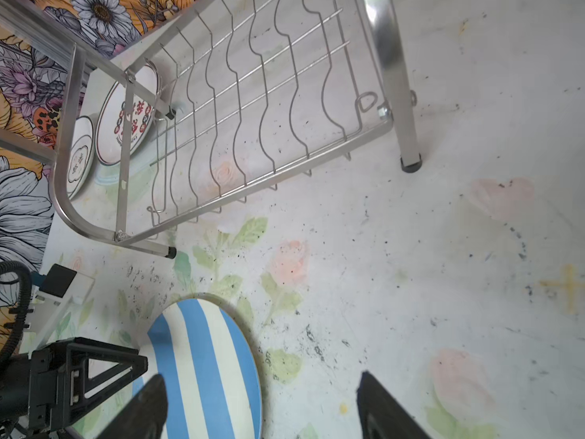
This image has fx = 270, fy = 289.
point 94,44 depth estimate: 618 millimetres.
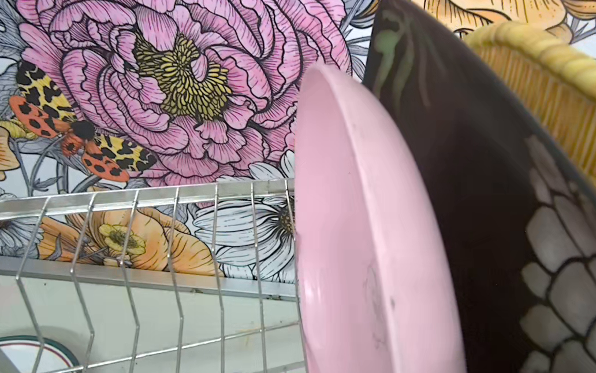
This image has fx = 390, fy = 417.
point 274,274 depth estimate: 616 millimetres.
